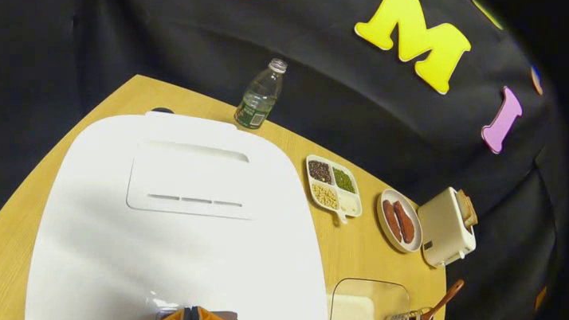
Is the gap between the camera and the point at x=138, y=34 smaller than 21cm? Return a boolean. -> False
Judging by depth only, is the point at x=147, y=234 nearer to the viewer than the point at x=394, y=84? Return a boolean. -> True
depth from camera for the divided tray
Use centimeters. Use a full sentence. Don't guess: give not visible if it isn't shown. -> The camera sees the divided tray at a depth of 55cm.
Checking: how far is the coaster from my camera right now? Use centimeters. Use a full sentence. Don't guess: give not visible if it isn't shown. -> not visible
